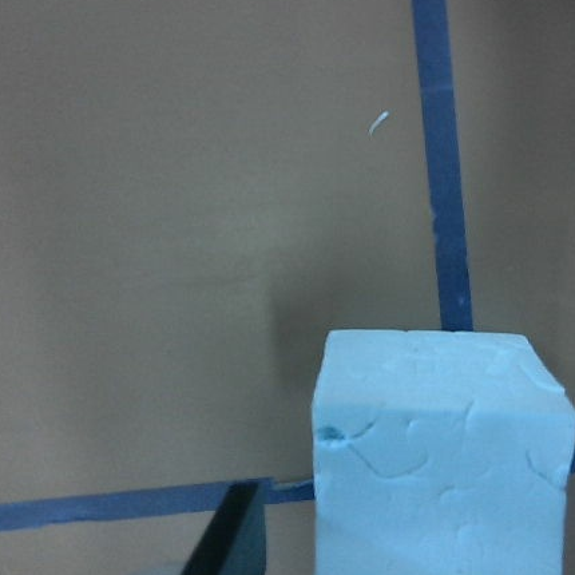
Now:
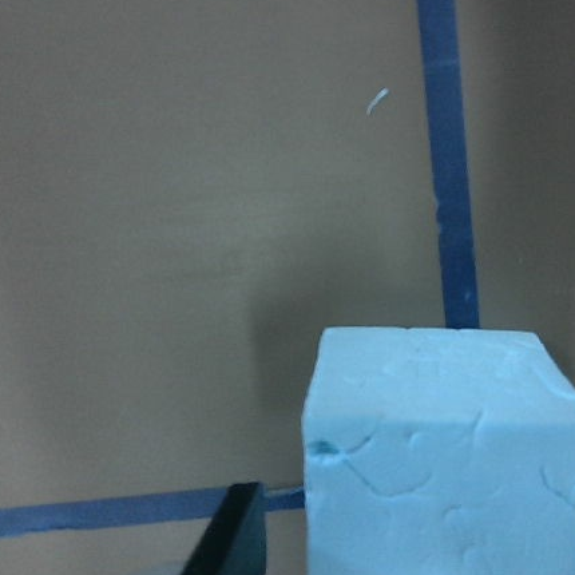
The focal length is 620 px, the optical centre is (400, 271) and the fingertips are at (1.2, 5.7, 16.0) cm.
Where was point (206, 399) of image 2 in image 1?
[221, 396]
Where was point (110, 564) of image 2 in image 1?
[126, 555]
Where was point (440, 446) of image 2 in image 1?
[436, 432]
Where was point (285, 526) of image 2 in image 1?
[292, 518]
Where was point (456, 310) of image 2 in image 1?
[451, 315]
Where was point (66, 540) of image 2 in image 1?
[85, 532]
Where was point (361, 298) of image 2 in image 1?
[364, 303]
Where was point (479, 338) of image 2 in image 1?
[472, 340]
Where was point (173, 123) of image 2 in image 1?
[191, 141]
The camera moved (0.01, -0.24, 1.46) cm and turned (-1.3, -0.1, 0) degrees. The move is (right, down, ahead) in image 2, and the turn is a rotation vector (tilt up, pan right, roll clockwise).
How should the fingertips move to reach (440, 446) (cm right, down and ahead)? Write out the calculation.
Same point in image 1: (436, 432)
Lens distortion: small
With the camera's turn undone = (436, 432) rotated by (1.3, 0.1, 0) degrees = (437, 417)
Parallax in y = 417 − 446 = -29 px
Pixels from centre = 417 − 271 = 146 px
Depth = (focal length × move down − pixels from centre × move ahead) ÷ parallax = (620 × (-0.24) − 146 × 1.46) ÷ (-29) = (-148.8 − 213.16) ÷ (-29) = -361.96 ÷ (-29) = 12.5 cm
Right of the camera = (x − centre x) × depth ÷ focal length = (440 − 400) × 12.5 ÷ 620 = 0.8 cm
Down from the camera = (y − centre y) × depth ÷ focal length = (446 − 271) × 12.5 ÷ 620 = 3.5 cm
Offset = (right, down, depth) − fingertips = (0.8, 3.5, 12.5) − (1.2, 5.7, 16.0) = (-0.4, -2.2, -3.5) cm
Is that point where the fingertips would close? no
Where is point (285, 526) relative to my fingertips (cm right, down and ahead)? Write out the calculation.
Same point in image 1: (292, 518)
Lens distortion: small
With the camera's turn undone = (292, 518) rotated by (1.3, 0.1, 0) degrees = (294, 502)
Parallax in y = 502 − 526 = -24 px
Pixels from centre = 502 − 271 = 231 px
Depth = (focal length × move down − pixels from centre × move ahead) ÷ parallax = (620 × (-0.24) − 231 × 1.46) ÷ (-24) = (-148.8 − 337.26) ÷ (-24) = -486.06 ÷ (-24) = 20.3 cm
Right of the camera = (x − centre x) × depth ÷ focal length = (285 − 400) × 20.3 ÷ 620 = -3.8 cm
Down from the camera = (y − centre y) × depth ÷ focal length = (526 − 271) × 20.3 ÷ 620 = 8.3 cm
Offset = (right, down, depth) − fingertips = (-3.8, 8.3, 20.3) − (1.2, 5.7, 16.0) = (-5.0, 2.6, 4.3) cm
Is that point where the fingertips would close? no
